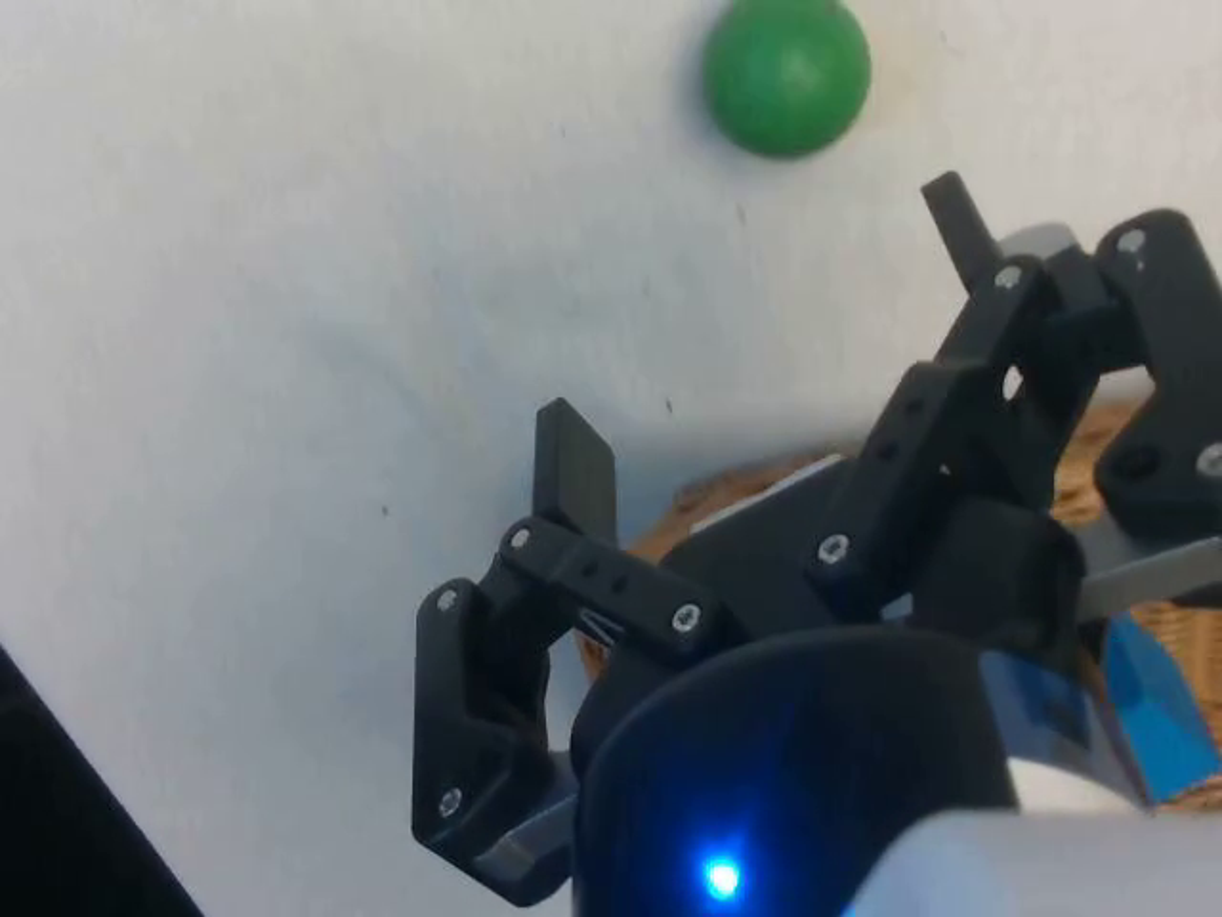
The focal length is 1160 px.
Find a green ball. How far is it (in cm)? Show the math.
Position in the image: (787, 62)
Endpoints: (703, 78), (869, 78)
Apparent size = 869 - 703 = 166 px
Actual size ≈ 4.2 cm
Depth = focal length · actual size / apparent size = 1160 · 4.2 / 166 = 29.3 cm
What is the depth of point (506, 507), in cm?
41.6
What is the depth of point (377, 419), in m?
0.399
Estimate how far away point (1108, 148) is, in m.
0.332
